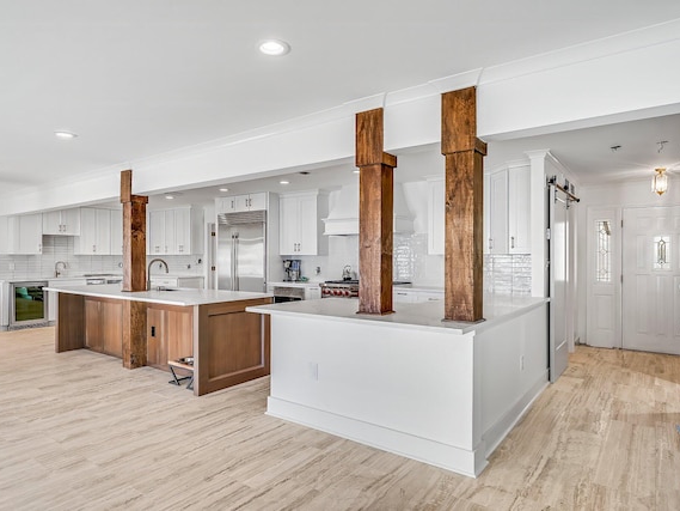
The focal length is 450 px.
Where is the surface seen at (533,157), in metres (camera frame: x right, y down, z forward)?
(1.91, -0.97, 4.47)

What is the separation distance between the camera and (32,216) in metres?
8.22

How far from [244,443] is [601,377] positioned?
3729mm

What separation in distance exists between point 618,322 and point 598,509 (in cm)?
469

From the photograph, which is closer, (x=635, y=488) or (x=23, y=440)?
(x=635, y=488)

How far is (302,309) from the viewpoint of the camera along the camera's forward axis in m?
3.52

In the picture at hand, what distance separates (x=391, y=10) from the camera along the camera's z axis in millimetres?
1994

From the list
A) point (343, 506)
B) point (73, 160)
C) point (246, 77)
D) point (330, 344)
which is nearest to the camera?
point (343, 506)

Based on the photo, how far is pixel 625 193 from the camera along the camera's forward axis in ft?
20.0

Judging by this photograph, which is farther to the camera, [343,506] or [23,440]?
[23,440]

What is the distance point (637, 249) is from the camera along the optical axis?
6.03 metres

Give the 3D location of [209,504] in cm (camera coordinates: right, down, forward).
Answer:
(-66, 125, 228)

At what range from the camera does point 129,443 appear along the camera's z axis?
304 centimetres

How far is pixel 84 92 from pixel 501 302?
3522mm

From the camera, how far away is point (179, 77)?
2747mm

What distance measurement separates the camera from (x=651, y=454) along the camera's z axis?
288 centimetres

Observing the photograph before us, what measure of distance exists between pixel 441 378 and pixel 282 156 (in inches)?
84.3

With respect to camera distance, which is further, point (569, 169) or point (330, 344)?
point (569, 169)

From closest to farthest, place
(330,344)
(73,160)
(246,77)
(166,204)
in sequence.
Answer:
(246,77) → (330,344) → (73,160) → (166,204)

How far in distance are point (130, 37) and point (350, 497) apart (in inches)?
101

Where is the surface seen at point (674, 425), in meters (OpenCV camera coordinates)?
(2.48, 1.26, 3.35)

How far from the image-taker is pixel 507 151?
4.52m

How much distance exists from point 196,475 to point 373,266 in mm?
1664
